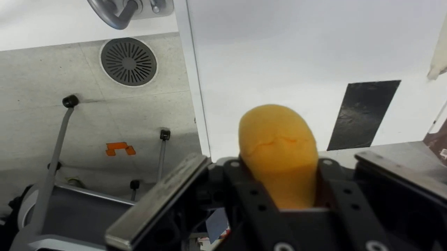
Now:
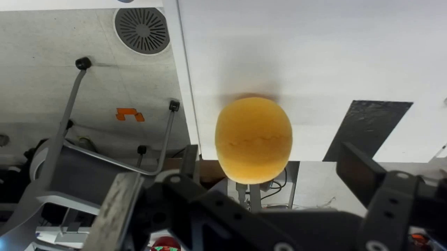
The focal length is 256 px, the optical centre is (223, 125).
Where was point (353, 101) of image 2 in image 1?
[348, 85]
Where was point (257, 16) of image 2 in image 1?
[256, 11]
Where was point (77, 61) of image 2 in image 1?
[63, 100]
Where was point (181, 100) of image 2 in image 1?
[171, 129]
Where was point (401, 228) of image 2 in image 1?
on the gripper
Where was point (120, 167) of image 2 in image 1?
[117, 203]
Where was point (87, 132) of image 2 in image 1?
[76, 172]
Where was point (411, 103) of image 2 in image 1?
[399, 81]
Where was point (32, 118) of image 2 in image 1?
[18, 163]
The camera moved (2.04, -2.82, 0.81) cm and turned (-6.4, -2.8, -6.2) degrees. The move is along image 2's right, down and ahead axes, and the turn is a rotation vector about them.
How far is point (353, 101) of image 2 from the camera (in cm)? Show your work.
Match in image 1: (348, 85)
Lens distortion: small
Corrected for the turn = (348, 85) rotated by (6.4, 2.8, 6.2) degrees = (372, 69)
Disparity in y = 69 - 101 = -32 px
Pixels from centre = 69 - 125 = -56 px
Depth = (focal length * move down - pixels from centre * move ahead) / disparity = (256 * (-2.82) - (-56) * 0.81) / (-32) = (-721.92 - (-45.36)) / (-32) = -676.56 / (-32) = 21.1 cm
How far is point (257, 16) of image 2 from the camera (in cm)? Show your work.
Match in image 1: (256, 11)
Lens distortion: small
Corrected for the turn = (256, 11) rotated by (6.4, 2.8, 6.2) degrees = (286, -21)
Disparity in y = -21 - 16 = -37 px
Pixels from centre = -21 - 125 = -146 px
Depth = (focal length * move down - pixels from centre * move ahead) / disparity = (256 * (-2.82) - (-146) * 0.81) / (-37) = (-721.92 - (-118.26)) / (-37) = -603.66 / (-37) = 16.3 cm
